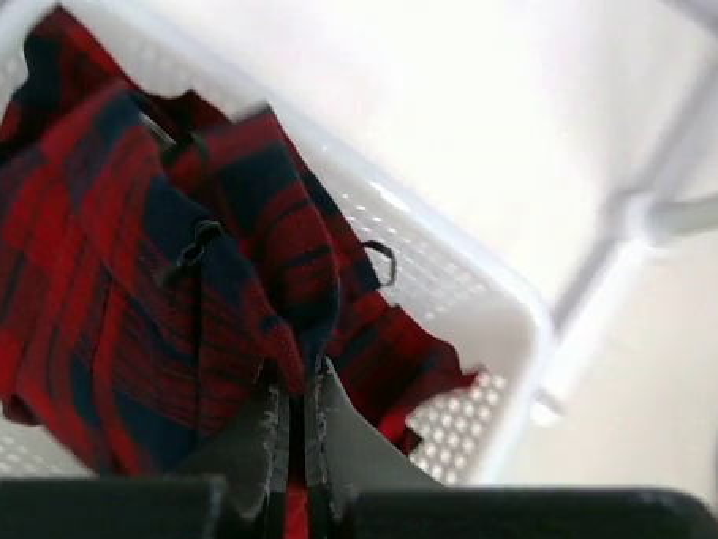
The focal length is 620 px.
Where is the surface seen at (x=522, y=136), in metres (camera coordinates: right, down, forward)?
(0.126, -0.102, 0.495)

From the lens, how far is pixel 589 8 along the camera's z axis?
1.759 feet

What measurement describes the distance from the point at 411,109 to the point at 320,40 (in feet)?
0.27

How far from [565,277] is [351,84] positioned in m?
0.22

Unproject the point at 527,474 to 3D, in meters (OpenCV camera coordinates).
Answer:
(0.121, 0.149, 0.451)

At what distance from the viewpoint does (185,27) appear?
0.41 metres

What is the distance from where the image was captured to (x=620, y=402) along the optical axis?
487 millimetres

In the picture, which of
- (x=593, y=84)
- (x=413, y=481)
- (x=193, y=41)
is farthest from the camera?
(x=593, y=84)

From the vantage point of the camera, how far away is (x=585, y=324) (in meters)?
0.47

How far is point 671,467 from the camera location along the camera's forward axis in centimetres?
49.1

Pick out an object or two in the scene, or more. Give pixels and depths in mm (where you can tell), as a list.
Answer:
- skirt [97, 275]
- basket [492, 283]: 423 mm

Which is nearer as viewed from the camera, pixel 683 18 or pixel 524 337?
pixel 524 337

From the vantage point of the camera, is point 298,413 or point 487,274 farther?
point 487,274

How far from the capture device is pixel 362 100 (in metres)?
0.45

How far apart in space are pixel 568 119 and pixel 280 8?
0.24 meters

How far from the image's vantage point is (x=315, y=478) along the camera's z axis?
0.08 m

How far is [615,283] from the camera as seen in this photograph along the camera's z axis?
48.4cm

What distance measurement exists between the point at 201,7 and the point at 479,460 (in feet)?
1.16
